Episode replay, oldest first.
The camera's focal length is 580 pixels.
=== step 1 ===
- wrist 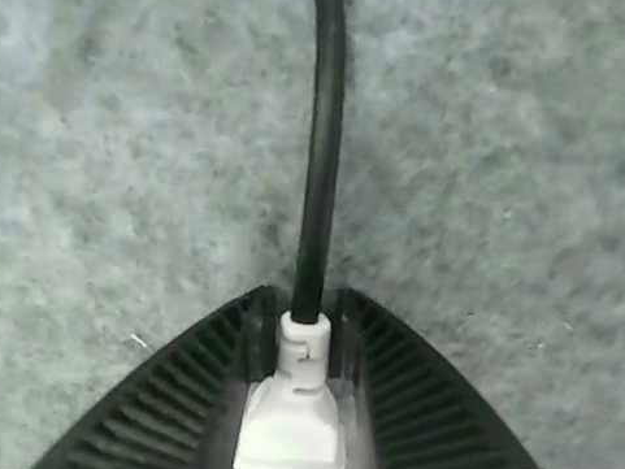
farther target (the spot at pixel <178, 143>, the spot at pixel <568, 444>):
the spot at pixel <568, 444>
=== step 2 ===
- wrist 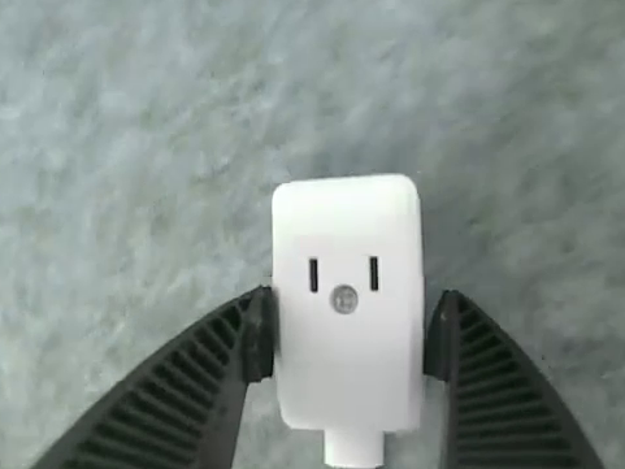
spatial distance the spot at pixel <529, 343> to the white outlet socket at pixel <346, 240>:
4.7 cm
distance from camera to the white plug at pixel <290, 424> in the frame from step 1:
12.0 cm
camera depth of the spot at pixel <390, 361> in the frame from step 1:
10.5 cm
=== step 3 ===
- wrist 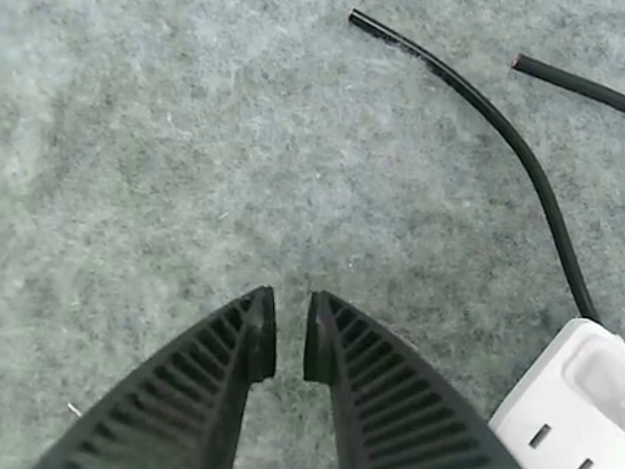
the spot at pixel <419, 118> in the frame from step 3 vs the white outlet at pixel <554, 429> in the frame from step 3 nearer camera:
the white outlet at pixel <554, 429> in the frame from step 3
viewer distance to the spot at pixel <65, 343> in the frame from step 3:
15.2 cm
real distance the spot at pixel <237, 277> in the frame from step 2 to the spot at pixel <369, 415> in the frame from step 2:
4.7 cm
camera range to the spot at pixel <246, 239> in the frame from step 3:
16.4 cm
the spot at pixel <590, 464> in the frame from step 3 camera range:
15.4 cm
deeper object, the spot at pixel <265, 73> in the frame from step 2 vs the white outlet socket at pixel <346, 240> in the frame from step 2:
the spot at pixel <265, 73> in the frame from step 2
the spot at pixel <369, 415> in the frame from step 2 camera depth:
11.7 cm
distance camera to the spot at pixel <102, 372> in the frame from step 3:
15.2 cm
